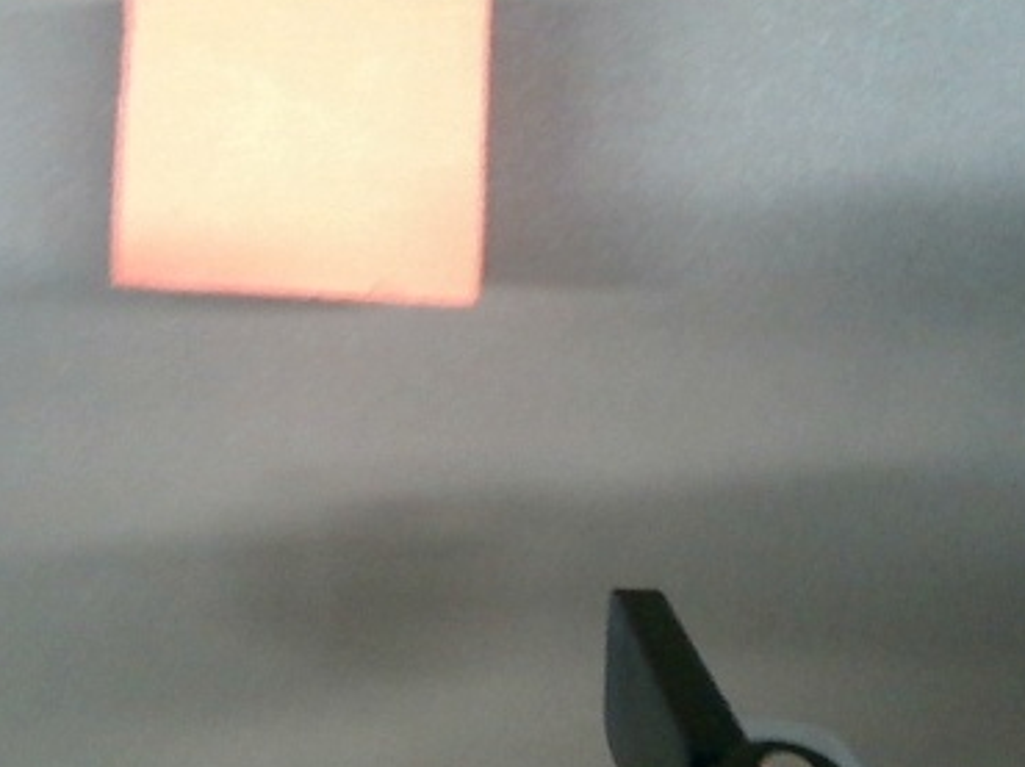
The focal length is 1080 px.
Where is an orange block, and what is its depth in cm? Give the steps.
Position in the image: (306, 51)
Edge pixels: (120, 99), (485, 113)
Apparent span = sqrt((485 - 120)^2 + (113 - 99)^2) = 365 px
Physical span ≈ 5.9 cm
Depth = focal length * physical span / apparent span = 1080 * 5.9 / 365 = 17.5 cm
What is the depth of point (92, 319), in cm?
23.5
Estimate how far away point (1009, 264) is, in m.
0.225
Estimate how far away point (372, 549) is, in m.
0.234
